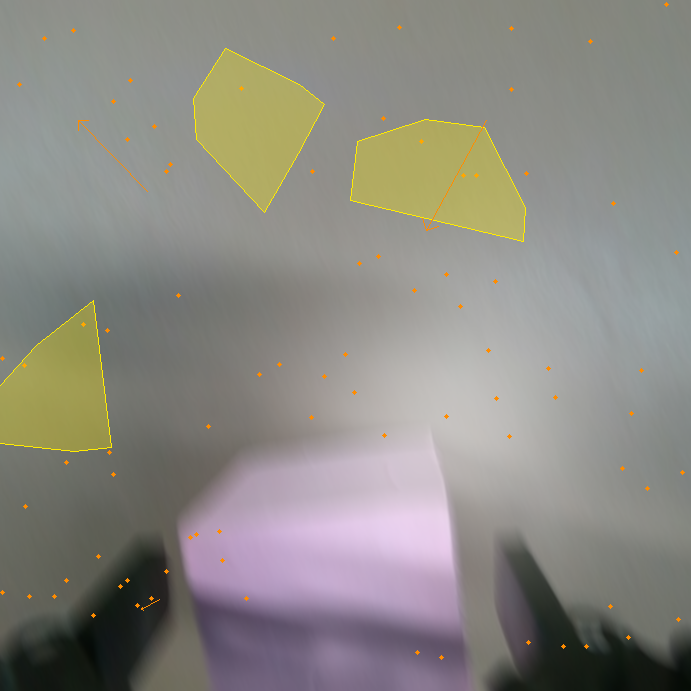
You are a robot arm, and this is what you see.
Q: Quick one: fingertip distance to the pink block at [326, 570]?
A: 40 mm.
